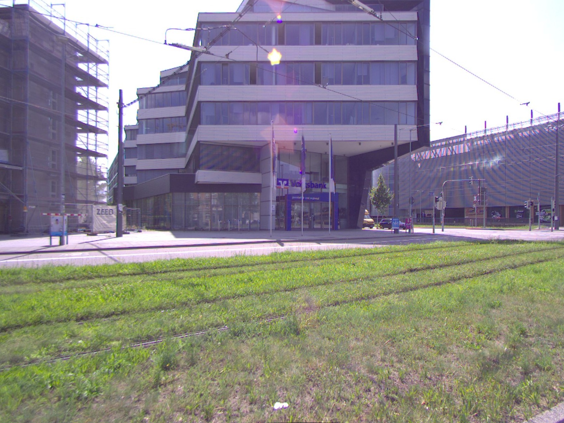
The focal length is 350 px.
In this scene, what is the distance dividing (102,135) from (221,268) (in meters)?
27.8

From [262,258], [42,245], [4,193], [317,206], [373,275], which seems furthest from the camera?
[317,206]

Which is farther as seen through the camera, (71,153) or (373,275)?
(71,153)

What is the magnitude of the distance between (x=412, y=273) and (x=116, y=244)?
1208 cm

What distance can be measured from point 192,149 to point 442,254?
30.7 m

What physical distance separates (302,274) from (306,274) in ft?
0.34

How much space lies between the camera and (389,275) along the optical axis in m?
7.91

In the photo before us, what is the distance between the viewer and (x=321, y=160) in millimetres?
45754

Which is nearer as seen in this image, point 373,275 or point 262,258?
point 373,275

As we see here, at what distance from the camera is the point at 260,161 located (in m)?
35.6

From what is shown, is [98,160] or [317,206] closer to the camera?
[98,160]

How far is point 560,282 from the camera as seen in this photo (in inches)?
264

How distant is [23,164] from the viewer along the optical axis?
23.7 m

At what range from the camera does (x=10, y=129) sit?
2383cm

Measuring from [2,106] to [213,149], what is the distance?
15514mm

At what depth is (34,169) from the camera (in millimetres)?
26494

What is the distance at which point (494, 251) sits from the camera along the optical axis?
12.5 metres

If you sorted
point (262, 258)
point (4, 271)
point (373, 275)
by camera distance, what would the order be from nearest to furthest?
point (373, 275) < point (4, 271) < point (262, 258)

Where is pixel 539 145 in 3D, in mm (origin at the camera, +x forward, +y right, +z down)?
(72858, 56638, -13953)

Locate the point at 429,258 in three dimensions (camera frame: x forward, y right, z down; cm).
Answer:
(1055, 462, 143)

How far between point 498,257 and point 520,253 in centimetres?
182

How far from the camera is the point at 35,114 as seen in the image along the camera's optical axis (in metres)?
26.5

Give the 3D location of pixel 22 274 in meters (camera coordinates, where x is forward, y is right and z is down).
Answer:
(8.32, -5.89, 1.38)
